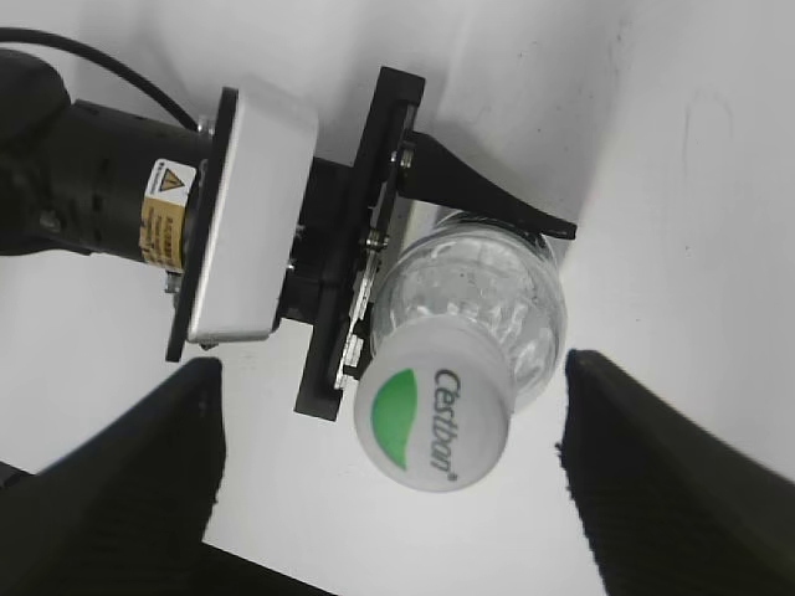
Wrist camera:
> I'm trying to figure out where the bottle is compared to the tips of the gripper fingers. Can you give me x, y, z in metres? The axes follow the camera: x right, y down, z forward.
(0.018, -0.008, 0.003)
